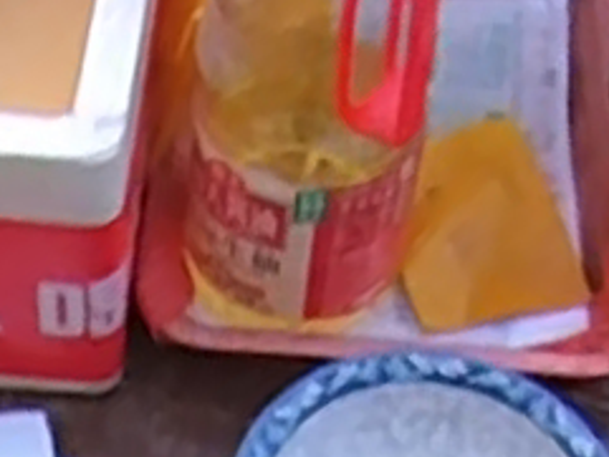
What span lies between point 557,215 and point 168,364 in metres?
0.23

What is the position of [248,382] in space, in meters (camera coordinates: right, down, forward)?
(-0.028, 0.077, 0.759)

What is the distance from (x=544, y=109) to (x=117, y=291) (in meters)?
0.32

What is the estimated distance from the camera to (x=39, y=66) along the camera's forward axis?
2.487ft

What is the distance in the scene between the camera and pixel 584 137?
0.86 m

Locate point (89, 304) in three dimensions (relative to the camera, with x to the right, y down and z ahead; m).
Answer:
(-0.099, 0.035, 0.695)

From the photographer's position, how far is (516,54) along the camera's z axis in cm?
91.5

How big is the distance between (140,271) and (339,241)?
101mm

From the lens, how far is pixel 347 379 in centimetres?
71.2

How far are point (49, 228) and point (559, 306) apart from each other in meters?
0.28

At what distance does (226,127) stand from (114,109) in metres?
0.07

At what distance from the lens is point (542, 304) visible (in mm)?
801

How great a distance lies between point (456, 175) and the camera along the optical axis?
0.85 m

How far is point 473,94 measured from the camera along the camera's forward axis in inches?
35.70

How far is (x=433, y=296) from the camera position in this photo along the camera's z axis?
0.81 meters

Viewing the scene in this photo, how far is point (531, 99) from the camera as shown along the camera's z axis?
0.90m

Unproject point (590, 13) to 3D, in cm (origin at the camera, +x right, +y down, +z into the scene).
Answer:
(17.0, -12.8, 90.8)
